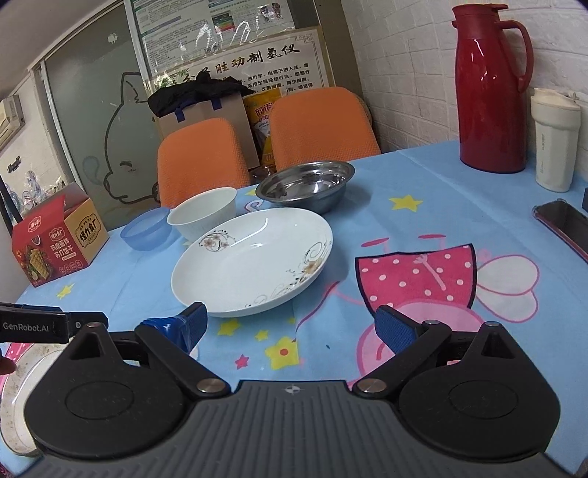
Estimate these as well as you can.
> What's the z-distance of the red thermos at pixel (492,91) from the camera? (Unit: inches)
12.0
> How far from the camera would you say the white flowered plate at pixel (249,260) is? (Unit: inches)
12.7
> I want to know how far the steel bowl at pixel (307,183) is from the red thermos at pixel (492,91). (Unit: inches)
13.8
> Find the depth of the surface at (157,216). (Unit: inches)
18.2
